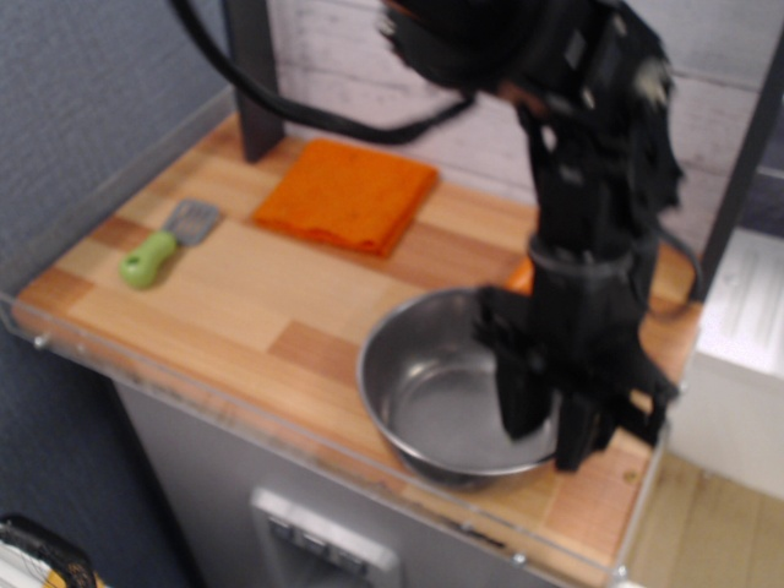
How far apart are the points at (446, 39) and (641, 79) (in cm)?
9.1
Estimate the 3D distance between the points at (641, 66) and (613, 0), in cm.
3.0
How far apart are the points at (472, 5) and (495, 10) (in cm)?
0.7
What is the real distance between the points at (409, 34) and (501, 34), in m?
0.03
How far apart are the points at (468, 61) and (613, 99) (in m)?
0.07
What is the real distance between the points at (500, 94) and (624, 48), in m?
0.04
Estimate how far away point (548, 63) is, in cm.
21.2
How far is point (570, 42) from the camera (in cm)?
21.6
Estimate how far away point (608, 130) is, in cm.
24.1
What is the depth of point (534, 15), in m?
0.18
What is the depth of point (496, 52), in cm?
18.5
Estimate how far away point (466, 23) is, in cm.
17.9
